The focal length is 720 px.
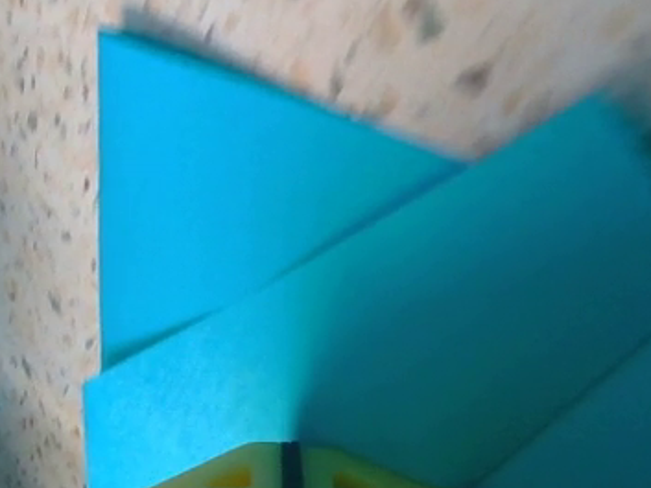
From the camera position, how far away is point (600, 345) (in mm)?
63

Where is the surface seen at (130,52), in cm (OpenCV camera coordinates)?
(-2.6, -2.6, 9.5)

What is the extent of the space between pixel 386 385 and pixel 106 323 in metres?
0.059

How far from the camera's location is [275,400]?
9.3 centimetres

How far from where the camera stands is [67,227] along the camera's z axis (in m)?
0.125

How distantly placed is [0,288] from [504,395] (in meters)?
0.120

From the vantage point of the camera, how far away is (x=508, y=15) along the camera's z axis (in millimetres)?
61

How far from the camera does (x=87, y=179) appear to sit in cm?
11.6

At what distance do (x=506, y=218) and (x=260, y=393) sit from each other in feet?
0.145

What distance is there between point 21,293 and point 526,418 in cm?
11.2

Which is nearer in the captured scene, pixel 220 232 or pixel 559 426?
pixel 559 426

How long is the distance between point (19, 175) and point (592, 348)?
10.9 cm

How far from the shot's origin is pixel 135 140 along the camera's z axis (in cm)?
9.9

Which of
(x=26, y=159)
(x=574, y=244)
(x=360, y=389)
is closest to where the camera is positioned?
(x=574, y=244)

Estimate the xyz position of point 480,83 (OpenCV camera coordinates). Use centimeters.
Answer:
(1.4, -1.4, 6.4)

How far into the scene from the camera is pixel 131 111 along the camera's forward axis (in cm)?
9.8

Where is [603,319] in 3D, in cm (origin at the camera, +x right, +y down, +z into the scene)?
(2.3, 0.6, 6.2)

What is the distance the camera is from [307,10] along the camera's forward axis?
7.5cm

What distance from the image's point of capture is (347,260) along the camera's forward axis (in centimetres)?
7.8

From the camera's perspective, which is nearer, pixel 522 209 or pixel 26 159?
pixel 522 209

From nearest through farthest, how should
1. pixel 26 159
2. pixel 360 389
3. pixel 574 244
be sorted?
pixel 574 244 < pixel 360 389 < pixel 26 159

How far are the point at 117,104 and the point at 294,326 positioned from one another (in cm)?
4.1

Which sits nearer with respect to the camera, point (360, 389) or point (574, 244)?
point (574, 244)
